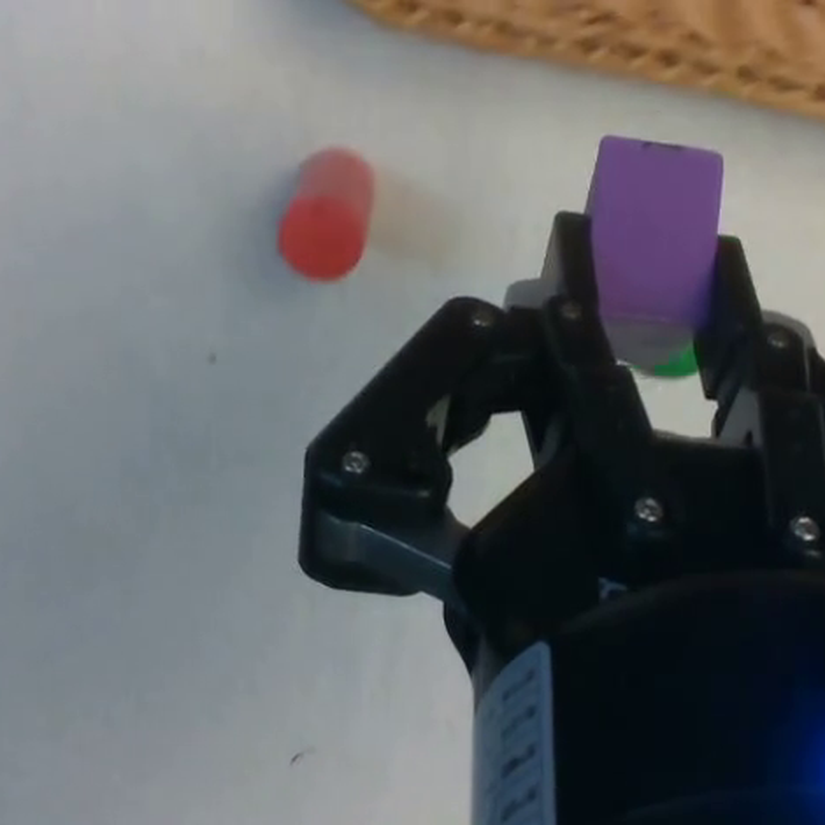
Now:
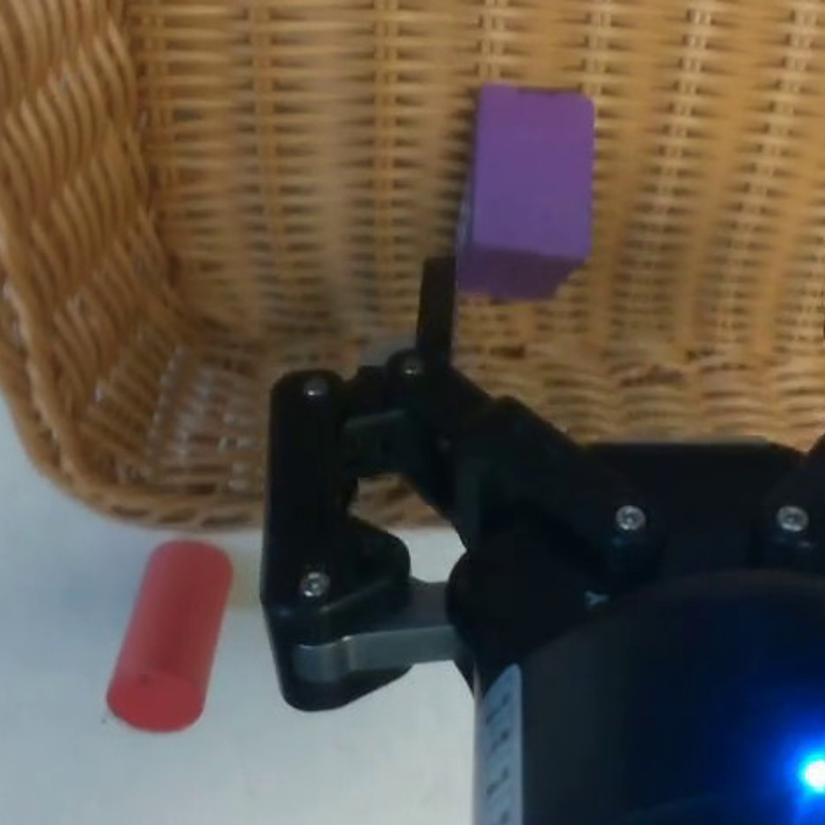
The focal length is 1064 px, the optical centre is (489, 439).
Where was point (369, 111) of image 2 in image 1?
out of view
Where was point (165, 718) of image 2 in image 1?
[318, 264]
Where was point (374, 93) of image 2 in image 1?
out of view
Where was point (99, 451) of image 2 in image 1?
out of view
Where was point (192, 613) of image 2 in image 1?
[351, 190]
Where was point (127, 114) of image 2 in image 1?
out of view
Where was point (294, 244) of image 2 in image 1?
out of view
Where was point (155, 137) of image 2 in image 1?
out of view
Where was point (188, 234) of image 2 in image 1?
out of view
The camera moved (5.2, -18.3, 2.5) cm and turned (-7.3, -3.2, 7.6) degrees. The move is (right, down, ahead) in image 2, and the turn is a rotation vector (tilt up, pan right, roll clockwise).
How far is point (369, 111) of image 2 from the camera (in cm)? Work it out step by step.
In image 1: out of view, so can't triangulate
Depth by eye ~ 26.3 cm
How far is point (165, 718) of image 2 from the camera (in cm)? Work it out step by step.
In image 1: (318, 264)
Lens distortion: small
Corrected for the turn = (318, 264) rotated by (7.3, 3.2, -7.6) degrees = (343, 144)
Shift in y = 144 - 718 = -574 px
Pixels from centre = 144 - 439 = -295 px
Depth = (focal length * move down - pixels from centre * move ahead) / shift = (1064 * (-18.3) - (-295) * 2.5) / (-574) = (-19471.2 - (-737.5)) / (-574) = -18733.7 / (-574) = 32.6 cm
